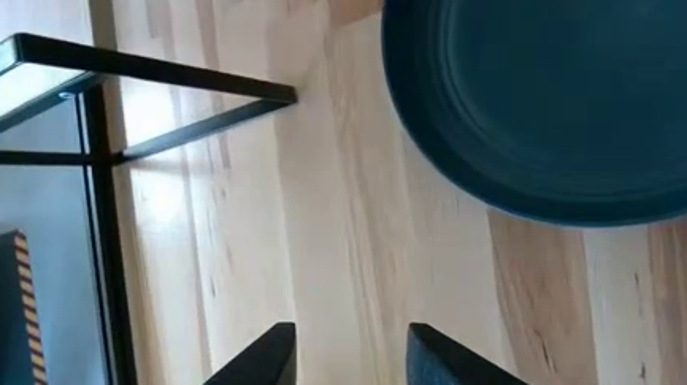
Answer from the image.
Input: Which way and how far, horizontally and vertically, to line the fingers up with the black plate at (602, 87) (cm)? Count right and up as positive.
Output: 12.1, 4.9
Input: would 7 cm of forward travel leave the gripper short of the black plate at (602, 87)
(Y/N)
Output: Y
